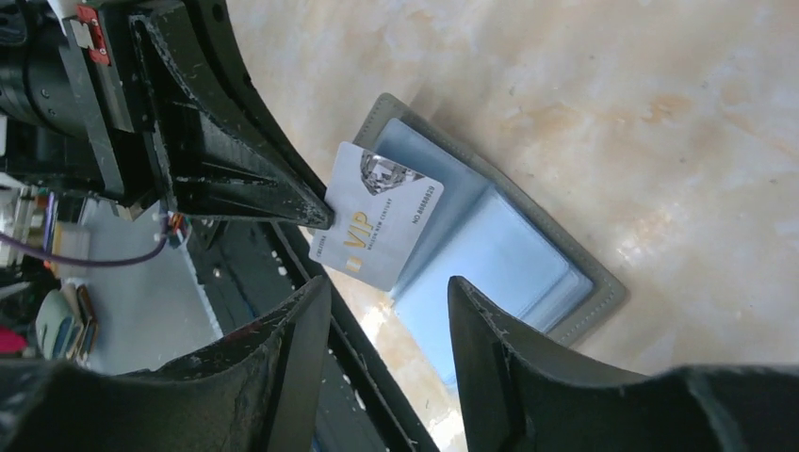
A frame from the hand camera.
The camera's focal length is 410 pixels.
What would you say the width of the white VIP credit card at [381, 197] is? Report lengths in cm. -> Around 5.3 cm, I'd say.
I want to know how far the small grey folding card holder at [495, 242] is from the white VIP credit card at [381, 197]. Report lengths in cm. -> About 6.2 cm, straight-line.
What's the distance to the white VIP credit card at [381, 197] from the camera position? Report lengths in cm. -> Roughly 20.7 cm from the viewpoint.
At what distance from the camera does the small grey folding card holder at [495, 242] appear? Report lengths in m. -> Roughly 0.204 m.
